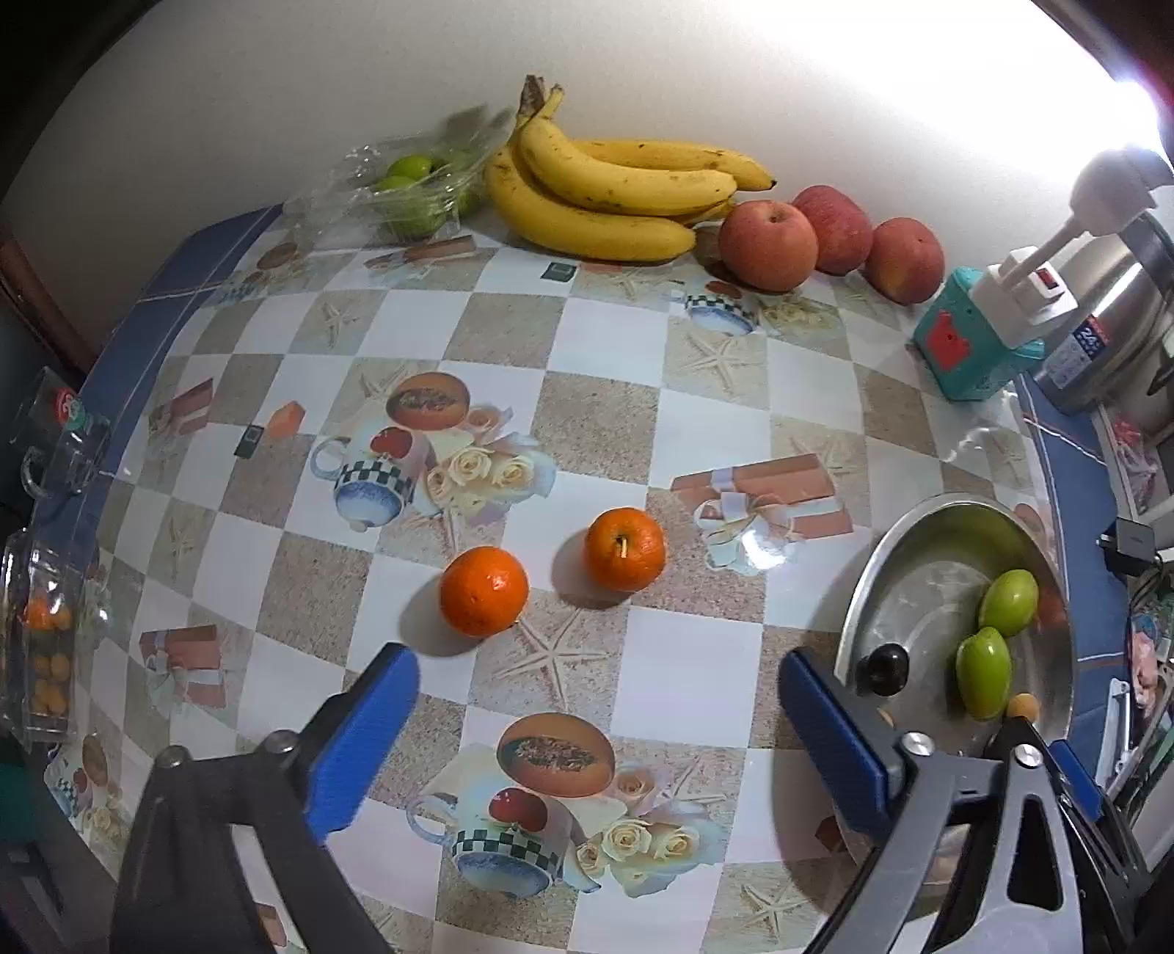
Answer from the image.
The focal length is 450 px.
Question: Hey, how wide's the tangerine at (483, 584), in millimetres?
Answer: Measured across, the tangerine at (483, 584) comes to 36 mm.

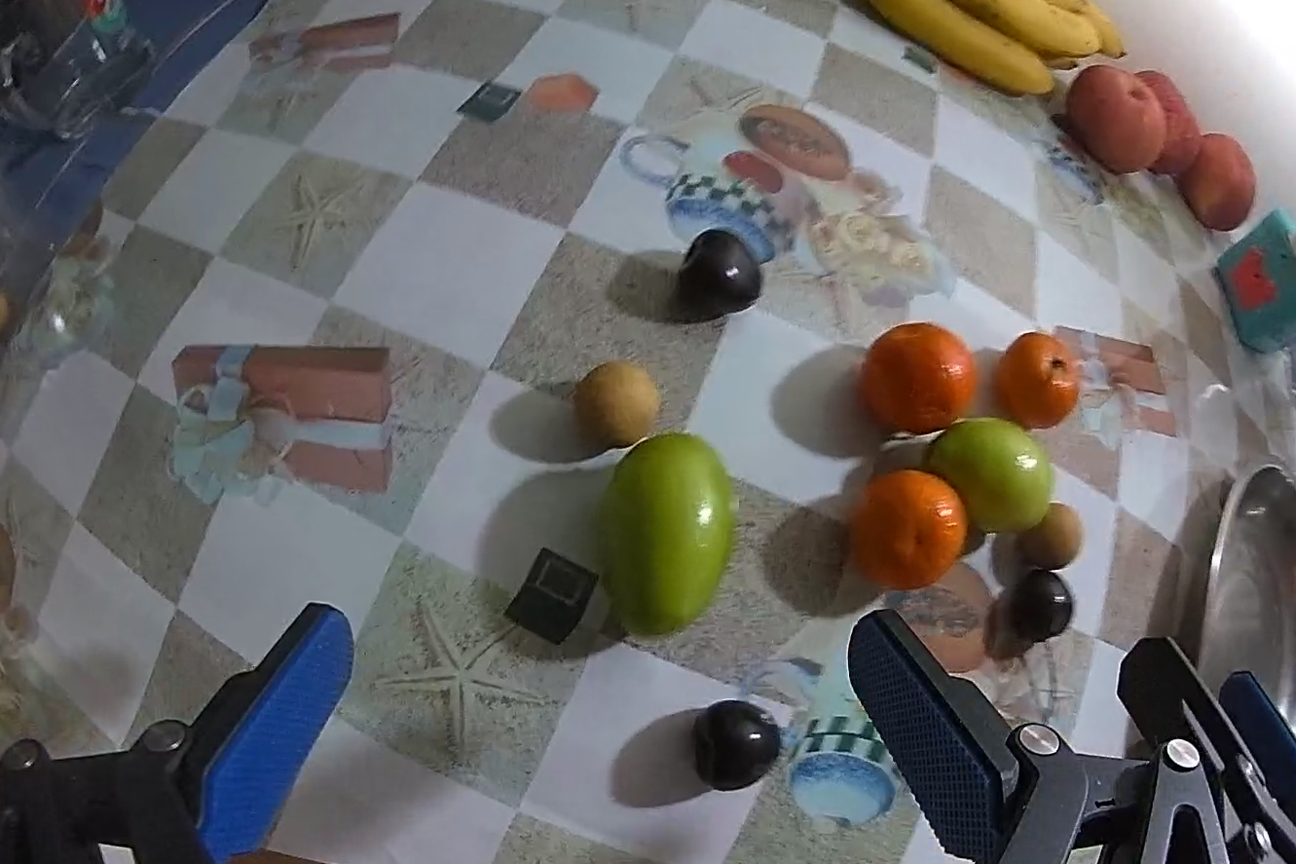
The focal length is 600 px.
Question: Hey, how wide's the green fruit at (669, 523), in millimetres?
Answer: Measured across, the green fruit at (669, 523) comes to 35 mm.

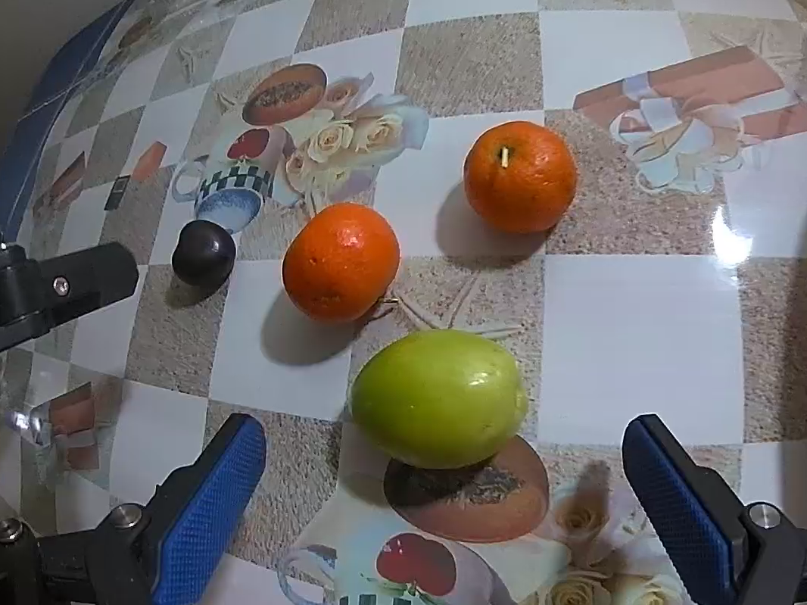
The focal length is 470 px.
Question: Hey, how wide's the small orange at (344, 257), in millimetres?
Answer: Measured across, the small orange at (344, 257) comes to 32 mm.

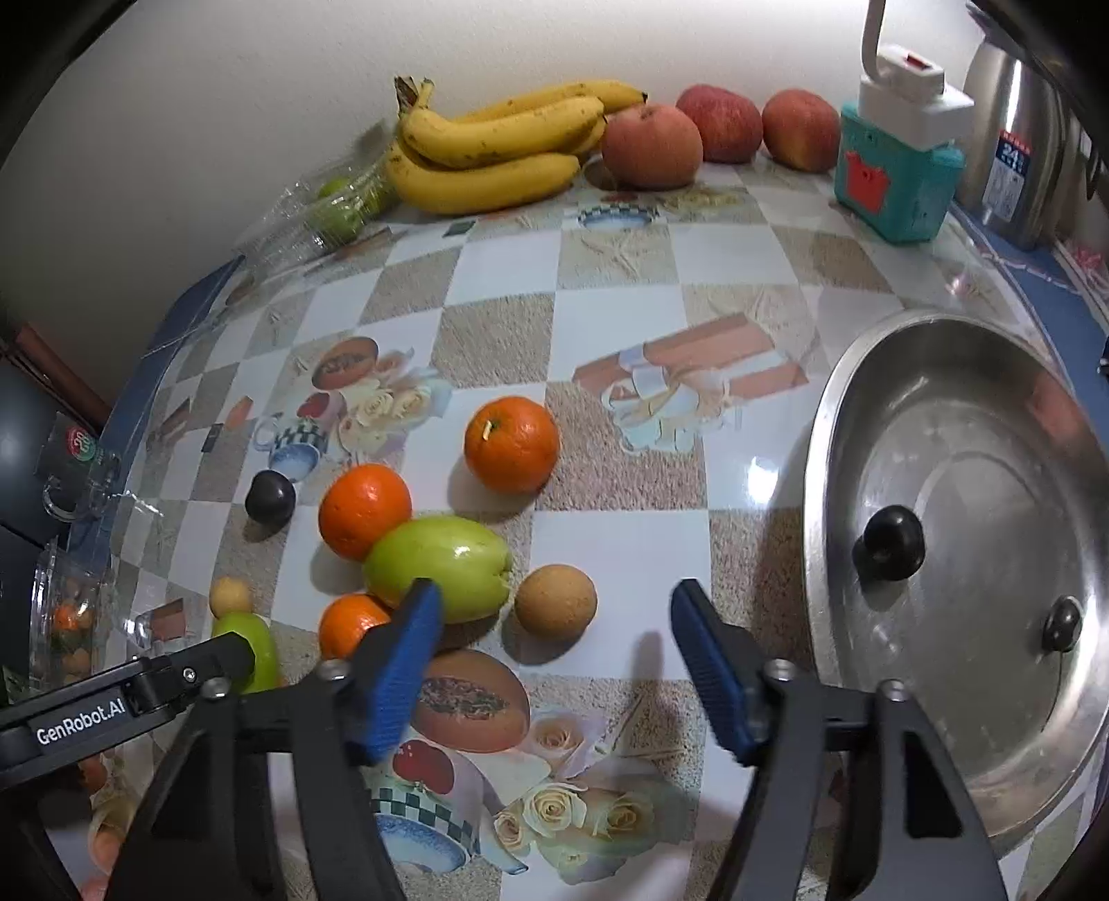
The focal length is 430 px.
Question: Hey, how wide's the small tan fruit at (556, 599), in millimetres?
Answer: Measured across, the small tan fruit at (556, 599) comes to 26 mm.

